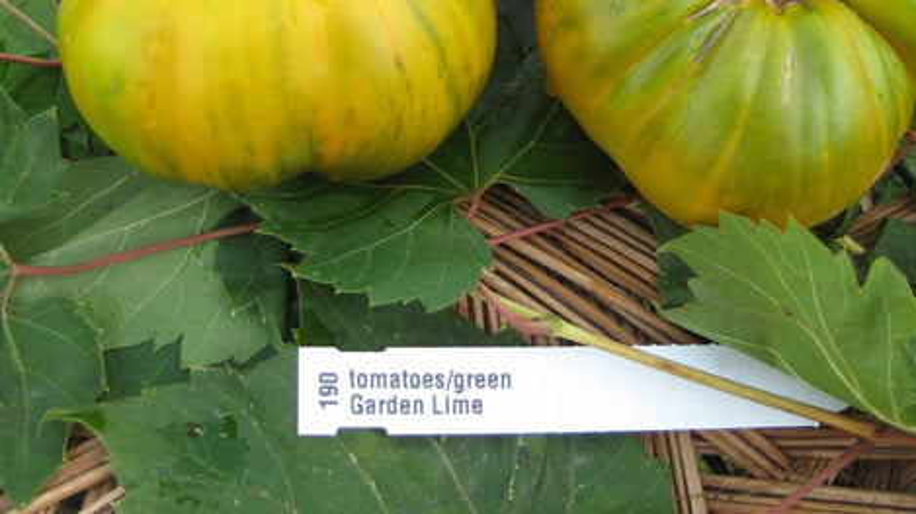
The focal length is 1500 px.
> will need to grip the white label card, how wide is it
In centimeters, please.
Around 1.9 cm across.
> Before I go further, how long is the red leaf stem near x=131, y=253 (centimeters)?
I'd put the red leaf stem near x=131, y=253 at 5.7 cm.
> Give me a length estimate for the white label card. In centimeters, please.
My estimate is 12.3 cm.
